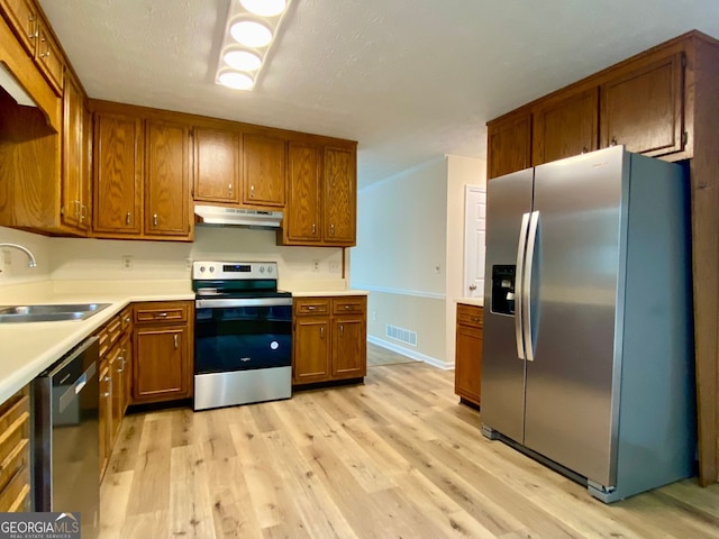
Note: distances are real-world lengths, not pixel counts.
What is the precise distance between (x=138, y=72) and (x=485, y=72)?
2233mm

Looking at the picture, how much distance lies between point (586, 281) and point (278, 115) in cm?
259

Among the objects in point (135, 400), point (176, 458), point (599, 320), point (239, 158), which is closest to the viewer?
point (599, 320)

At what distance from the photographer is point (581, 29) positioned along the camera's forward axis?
207 cm

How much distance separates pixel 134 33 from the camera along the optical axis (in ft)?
7.01

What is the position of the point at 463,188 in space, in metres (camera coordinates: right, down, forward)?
(1.16, -0.91, 4.44)

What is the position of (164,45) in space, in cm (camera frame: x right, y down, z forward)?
(-110, -127, 225)

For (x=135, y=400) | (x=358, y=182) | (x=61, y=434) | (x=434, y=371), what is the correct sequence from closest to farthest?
1. (x=61, y=434)
2. (x=135, y=400)
3. (x=434, y=371)
4. (x=358, y=182)

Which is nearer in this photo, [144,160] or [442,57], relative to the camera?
[442,57]

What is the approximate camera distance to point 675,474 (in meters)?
2.15

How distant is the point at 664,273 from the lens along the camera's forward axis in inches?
80.8

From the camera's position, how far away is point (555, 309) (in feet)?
7.16

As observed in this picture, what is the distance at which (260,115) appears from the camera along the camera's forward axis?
329 centimetres

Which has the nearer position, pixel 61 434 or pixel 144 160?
pixel 61 434

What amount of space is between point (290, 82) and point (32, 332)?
6.84 ft

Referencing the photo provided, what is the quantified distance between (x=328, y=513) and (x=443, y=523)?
1.72 ft

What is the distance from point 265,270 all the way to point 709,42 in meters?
3.46

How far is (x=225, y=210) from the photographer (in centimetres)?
337

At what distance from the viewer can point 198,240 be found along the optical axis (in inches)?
143

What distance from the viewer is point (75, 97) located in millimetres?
2609

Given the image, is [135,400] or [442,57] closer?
[442,57]

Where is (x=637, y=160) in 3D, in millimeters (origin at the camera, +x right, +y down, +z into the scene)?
(1372, -541, 1961)

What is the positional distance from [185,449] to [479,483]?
1750mm
